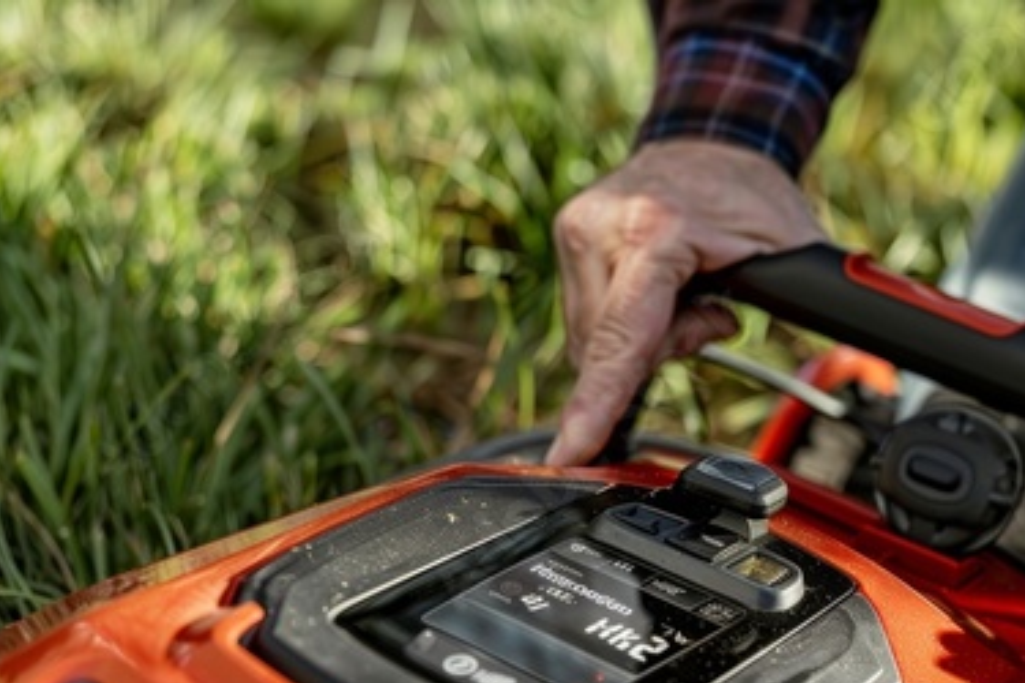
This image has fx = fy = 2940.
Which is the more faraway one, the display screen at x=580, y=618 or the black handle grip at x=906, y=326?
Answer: The black handle grip
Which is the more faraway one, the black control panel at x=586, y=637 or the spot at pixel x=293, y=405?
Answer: The spot at pixel x=293, y=405
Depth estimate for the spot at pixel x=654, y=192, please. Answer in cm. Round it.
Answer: About 120 centimetres
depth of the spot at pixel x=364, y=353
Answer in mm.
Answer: About 1518 millimetres
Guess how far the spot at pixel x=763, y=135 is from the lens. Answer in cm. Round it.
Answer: About 126 centimetres
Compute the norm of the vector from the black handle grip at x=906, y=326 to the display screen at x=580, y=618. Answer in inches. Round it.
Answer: About 10 inches
